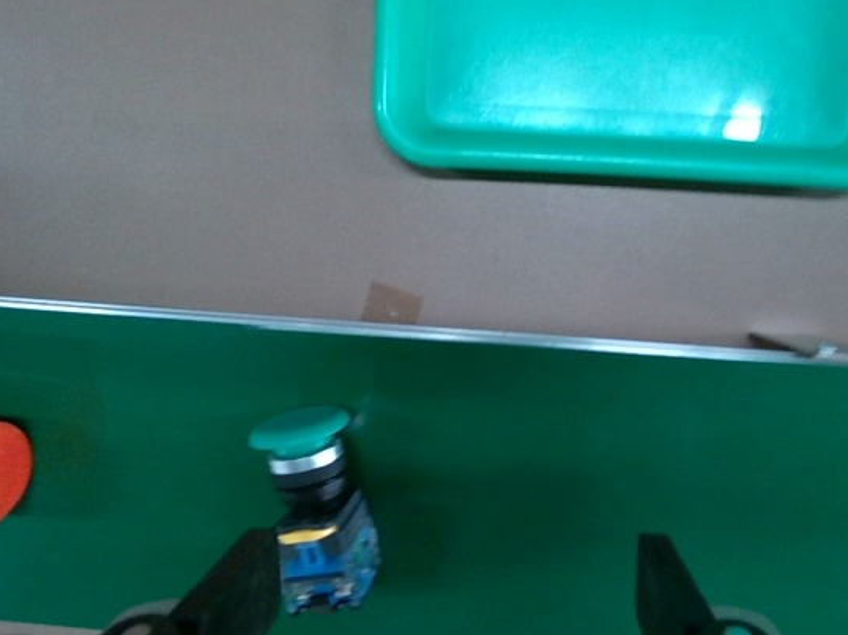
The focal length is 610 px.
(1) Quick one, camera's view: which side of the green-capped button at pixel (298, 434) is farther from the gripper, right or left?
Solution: left
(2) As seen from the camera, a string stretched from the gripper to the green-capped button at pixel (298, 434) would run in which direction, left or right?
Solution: left
